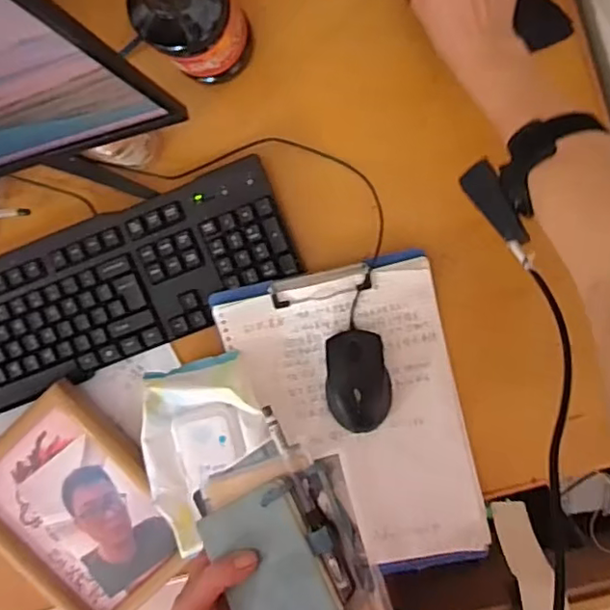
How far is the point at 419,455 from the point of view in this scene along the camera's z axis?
0.61 m

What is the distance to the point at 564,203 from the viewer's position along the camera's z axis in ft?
1.29

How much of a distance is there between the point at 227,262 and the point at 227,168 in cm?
9.4

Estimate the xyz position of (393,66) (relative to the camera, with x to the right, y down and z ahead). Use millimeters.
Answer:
(91, -243, 590)

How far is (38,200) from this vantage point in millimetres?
629

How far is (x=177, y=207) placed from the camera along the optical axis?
586 millimetres

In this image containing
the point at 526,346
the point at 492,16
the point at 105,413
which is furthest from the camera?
the point at 105,413

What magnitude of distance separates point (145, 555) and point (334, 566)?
1.071 feet

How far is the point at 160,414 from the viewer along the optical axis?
1.955 ft

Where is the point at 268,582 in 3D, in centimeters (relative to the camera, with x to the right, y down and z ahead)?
(-2.6, 20.4, 46.3)

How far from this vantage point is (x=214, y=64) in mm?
533

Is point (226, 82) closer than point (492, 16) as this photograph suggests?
No

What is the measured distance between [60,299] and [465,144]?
0.43 metres

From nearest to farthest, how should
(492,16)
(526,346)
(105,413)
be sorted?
(492,16) < (526,346) < (105,413)

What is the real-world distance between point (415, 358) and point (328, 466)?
0.17 metres

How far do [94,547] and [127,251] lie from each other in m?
0.32

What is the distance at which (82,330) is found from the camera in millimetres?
624

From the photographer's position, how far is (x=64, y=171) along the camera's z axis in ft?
2.02

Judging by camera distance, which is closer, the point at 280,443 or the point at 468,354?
the point at 280,443

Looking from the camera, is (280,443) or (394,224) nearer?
(280,443)

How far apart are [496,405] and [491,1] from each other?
373mm

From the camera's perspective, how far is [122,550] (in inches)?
25.51

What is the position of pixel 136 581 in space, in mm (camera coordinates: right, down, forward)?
(-177, 291, 669)
